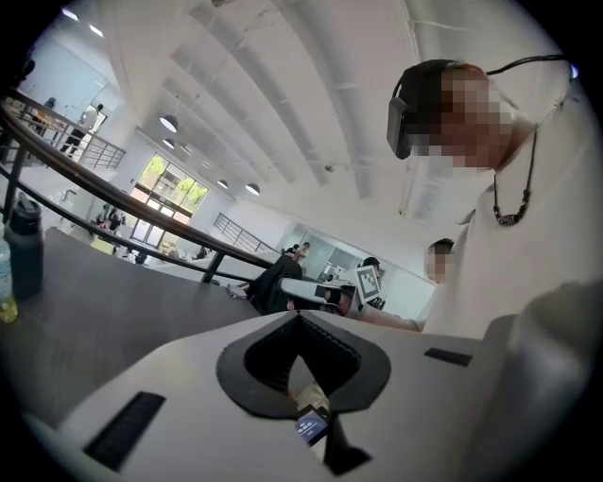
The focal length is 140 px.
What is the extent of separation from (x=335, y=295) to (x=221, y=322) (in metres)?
0.54

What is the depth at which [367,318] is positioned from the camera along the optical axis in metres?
0.25

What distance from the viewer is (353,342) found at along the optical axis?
0.06 metres

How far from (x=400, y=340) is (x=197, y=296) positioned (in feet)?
2.50

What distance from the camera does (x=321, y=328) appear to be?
0.248ft

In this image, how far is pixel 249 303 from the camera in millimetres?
898

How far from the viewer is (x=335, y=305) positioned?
24.8 centimetres

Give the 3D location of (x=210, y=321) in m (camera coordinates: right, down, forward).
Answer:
(-0.360, 0.319, 0.464)

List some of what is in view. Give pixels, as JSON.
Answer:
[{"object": "dark bottle", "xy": [22, 249]}]

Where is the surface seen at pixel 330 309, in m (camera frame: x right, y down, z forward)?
(0.054, 0.130, 0.252)

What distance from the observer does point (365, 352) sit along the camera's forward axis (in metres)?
0.05

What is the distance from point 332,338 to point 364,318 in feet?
0.77

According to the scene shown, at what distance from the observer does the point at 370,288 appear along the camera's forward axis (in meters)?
0.26

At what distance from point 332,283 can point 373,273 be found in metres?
0.09

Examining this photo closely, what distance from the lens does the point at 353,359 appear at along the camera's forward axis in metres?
0.05
